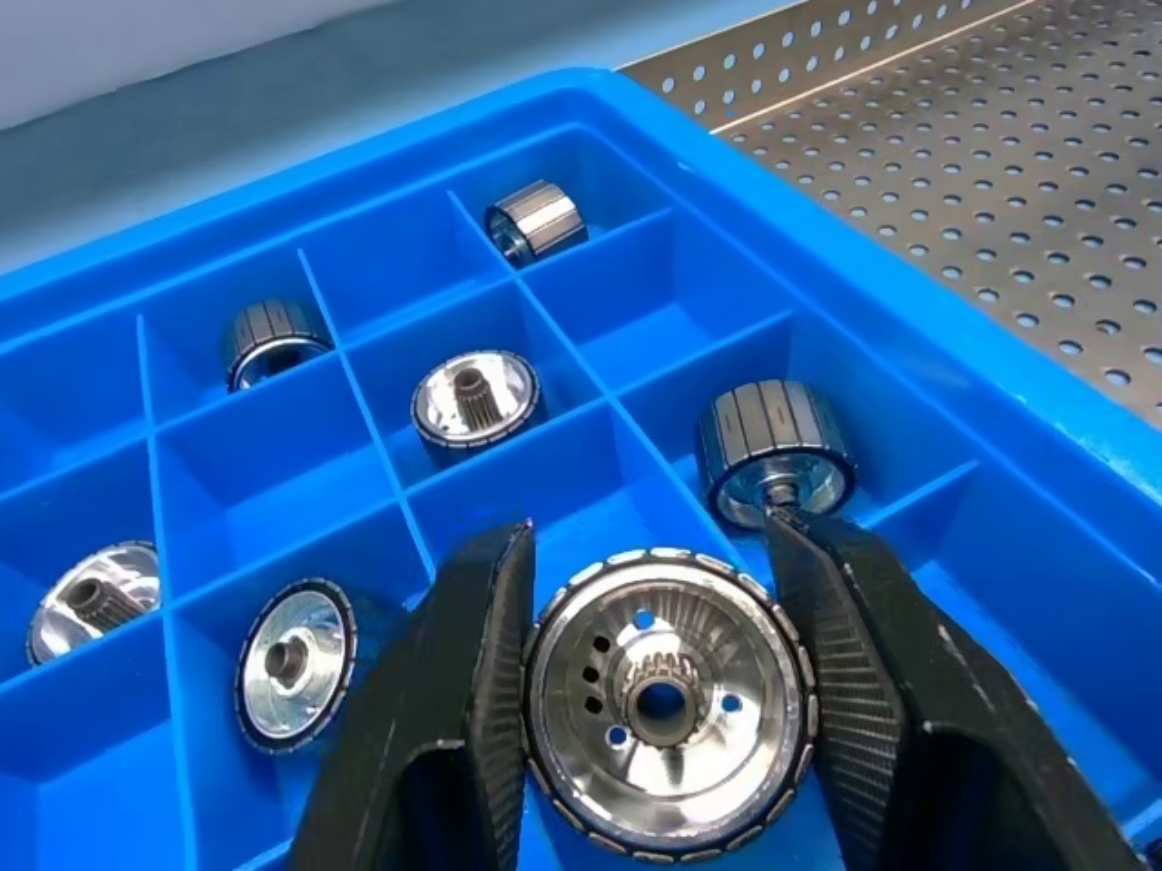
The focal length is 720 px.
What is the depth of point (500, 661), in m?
0.078
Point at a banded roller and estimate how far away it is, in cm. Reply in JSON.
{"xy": [776, 456], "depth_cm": 15.5}
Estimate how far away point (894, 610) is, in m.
0.075
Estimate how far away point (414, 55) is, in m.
0.417
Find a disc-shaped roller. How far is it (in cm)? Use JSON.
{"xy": [667, 701], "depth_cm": 9.2}
